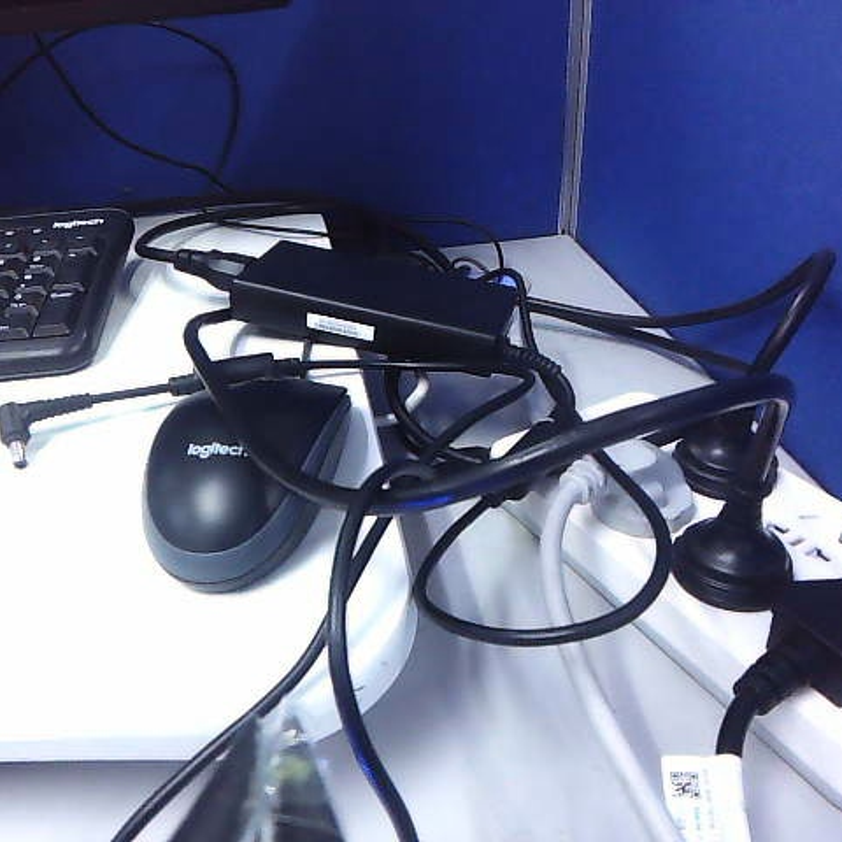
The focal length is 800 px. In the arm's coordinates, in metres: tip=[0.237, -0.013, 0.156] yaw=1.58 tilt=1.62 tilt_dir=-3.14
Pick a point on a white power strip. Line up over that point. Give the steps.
White power strip: pixel (756, 651)
Spot straight below the gripper: below the image
Error right in the image ≈ 0.118 m
Error up in the image ≈ 0.113 m
Image right, in the arm's axes = (cos(yaw), sin(yaw)) = (cos(1.58), sin(1.58)) = (-0.009, 1.000)
Image up, in the arm's axes = (-sin(yaw), cos(yaw)) = (-1.000, -0.009)
Move = error right · image right + error up · image up = 0.118 · (-0.009, 1.000) + 0.113 · (-1.000, -0.009) = (-0.114, 0.117) m
Goal = tip + move = (0.237, -0.013) + (-0.114, 0.117) = (0.123, 0.104) m
Distance to move = √((-0.114)² + 0.117²) = 0.163 m
Lined up already (within 0.02 m)? 0.163 ≥ 0.02, so no
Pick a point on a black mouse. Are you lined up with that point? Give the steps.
Black mouse: pixel (239, 479)
Spot straight below the gripper: below the image
Error right in the image ≈ -0.032 m
Error up in the image ≈ 0.135 m
Image right, in the arm's axes = (cos(yaw), sin(yaw)) = (cos(1.58), sin(1.58)) = (-0.009, 1.000)
Image up, in the arm's axes = (-sin(yaw), cos(yaw)) = (-1.000, -0.009)
Move = error right · image right + error up · image up = -0.032 · (-0.009, 1.000) + 0.135 · (-1.000, -0.009) = (-0.135, -0.033) m
Goal = tip + move = (0.237, -0.013) + (-0.135, -0.033) = (0.102, -0.046) m
Distance to move = √((-0.135)² + (-0.033)²) = 0.139 m
Lined up (within 0.02 m)? 0.139 ≥ 0.02, so no
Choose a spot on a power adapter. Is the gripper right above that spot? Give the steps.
Power adapter: pixel (371, 299)
Spot straight below the gripper: below the image
Error right in the image ≈ 0.009 m
Error up in the image ≈ 0.284 m
Image right, in the arm's axes = (cos(yaw), sin(yaw)) = (cos(1.58), sin(1.58)) = (-0.009, 1.000)
Image up, in the arm's axes = (-sin(yaw), cos(yaw)) = (-1.000, -0.009)
Move = error right · image right + error up · image up = 0.009 · (-0.009, 1.000) + 0.284 · (-1.000, -0.009) = (-0.284, 0.006) m
Goal = tip + move = (0.237, -0.013) + (-0.284, 0.006) = (-0.047, -0.007) m
Distance to move = √((-0.284)² + 0.006²) = 0.284 m
Lined up (within 0.02 m)? 0.284 ≥ 0.02, so no
